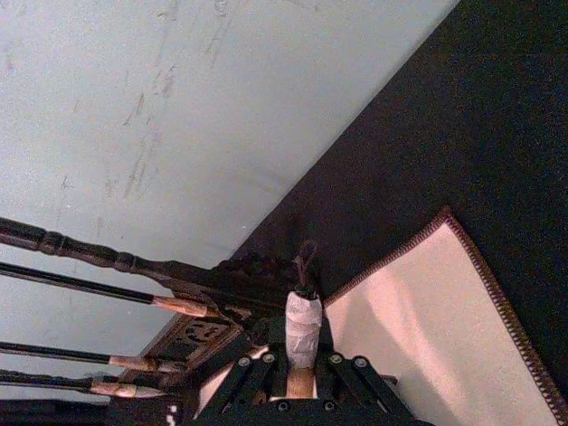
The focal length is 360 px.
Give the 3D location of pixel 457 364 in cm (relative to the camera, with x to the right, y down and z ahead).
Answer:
(9.3, 8.2, 19.1)

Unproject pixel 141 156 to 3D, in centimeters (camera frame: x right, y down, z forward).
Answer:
(-14.4, -5.8, 35.9)

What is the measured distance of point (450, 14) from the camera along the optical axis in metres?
0.277

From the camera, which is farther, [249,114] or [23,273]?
[249,114]

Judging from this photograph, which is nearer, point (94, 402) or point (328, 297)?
point (328, 297)

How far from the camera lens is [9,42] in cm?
26.6

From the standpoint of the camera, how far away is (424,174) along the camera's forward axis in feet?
0.830

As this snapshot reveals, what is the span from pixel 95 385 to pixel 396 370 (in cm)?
30.5

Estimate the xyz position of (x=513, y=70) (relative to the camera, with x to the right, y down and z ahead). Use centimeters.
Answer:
(14.2, -8.8, 21.9)

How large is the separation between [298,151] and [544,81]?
0.222m

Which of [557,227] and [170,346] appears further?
[170,346]

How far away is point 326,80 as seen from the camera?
32.0cm

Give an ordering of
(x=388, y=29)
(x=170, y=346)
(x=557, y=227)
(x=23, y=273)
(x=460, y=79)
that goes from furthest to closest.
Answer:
1. (x=170, y=346)
2. (x=388, y=29)
3. (x=460, y=79)
4. (x=23, y=273)
5. (x=557, y=227)

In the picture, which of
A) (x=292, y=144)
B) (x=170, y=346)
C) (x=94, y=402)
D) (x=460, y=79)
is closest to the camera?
(x=460, y=79)

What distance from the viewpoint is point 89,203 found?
15.79 inches

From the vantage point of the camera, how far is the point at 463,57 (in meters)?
0.254

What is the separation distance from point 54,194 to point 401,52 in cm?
37.8

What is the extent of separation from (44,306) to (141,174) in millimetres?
347

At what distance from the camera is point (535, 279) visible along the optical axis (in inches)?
6.87

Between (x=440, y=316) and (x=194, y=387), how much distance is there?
0.349 metres

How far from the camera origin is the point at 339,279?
29.5cm

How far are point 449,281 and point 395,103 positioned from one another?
0.163m

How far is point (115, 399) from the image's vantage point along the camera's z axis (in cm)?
82.5
